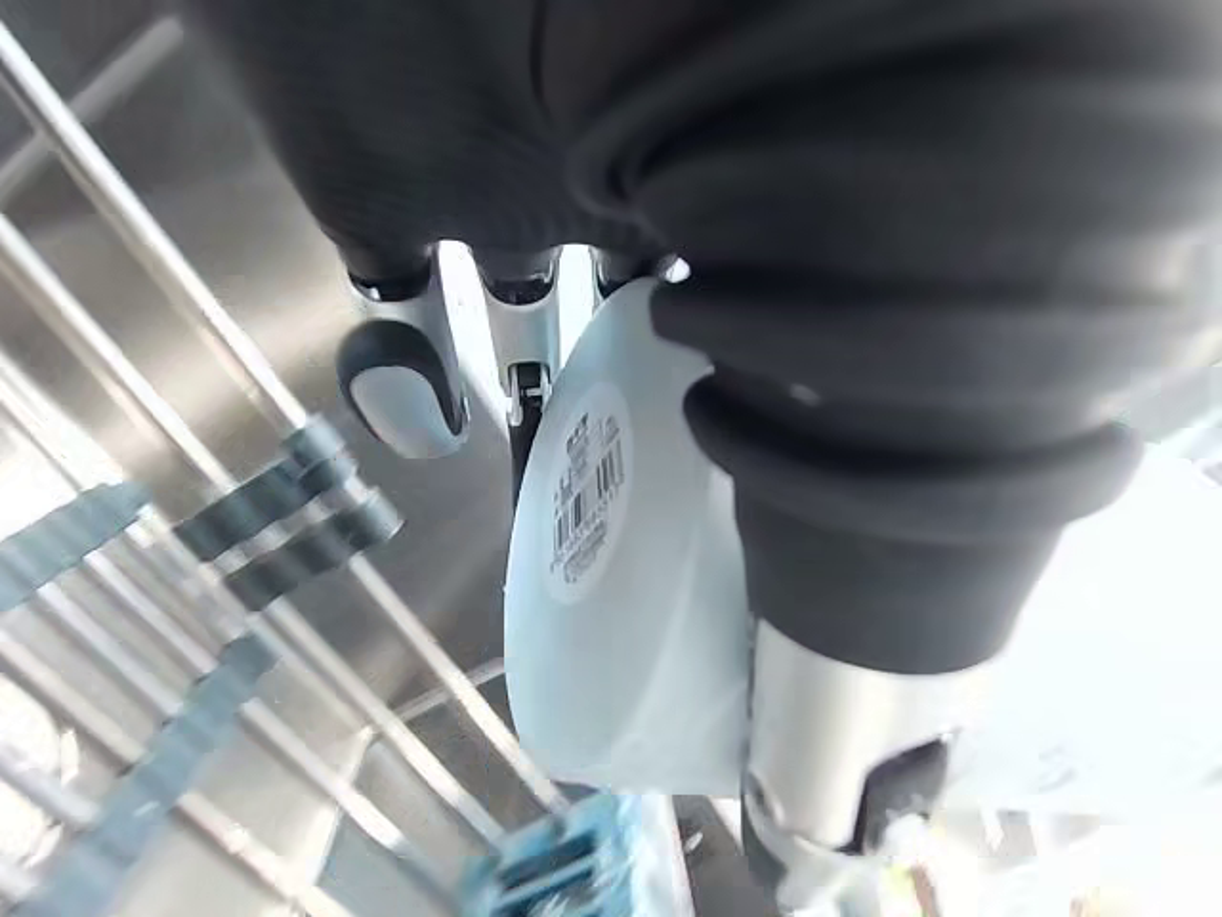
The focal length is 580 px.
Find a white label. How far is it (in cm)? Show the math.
Position in the image: (592, 478)
Opposite edges: (581, 596), (597, 387)
Apparent span = √((597 − 581)² + (596 − 387)²) = 210 px
Physical span ≈ 3.5 cm
Distance = focal length × physical span ÷ apparent span = 580 × 3.5 ÷ 210 = 9.7 cm
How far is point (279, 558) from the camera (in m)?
0.20
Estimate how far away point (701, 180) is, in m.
0.05
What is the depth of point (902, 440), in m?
0.05
